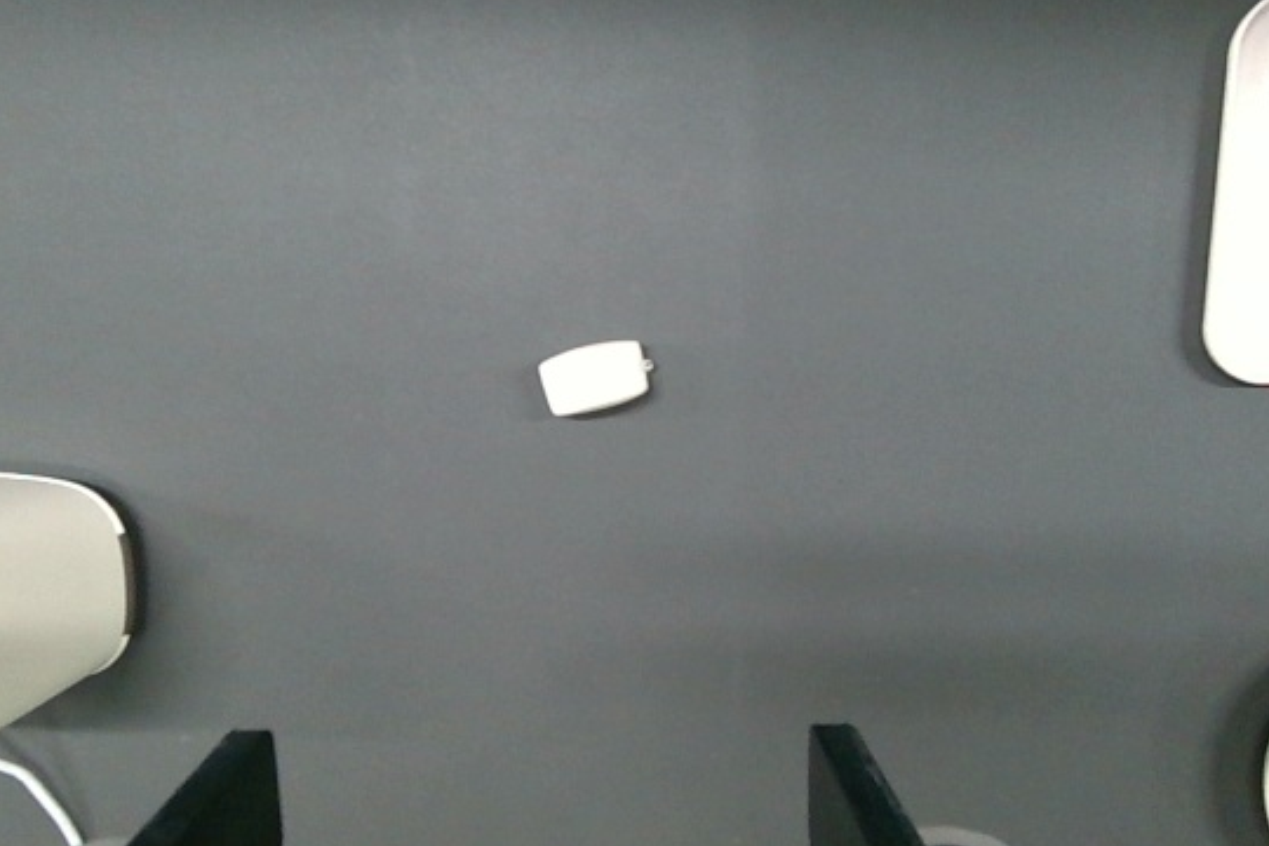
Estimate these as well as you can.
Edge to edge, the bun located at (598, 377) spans 40 millimeters.
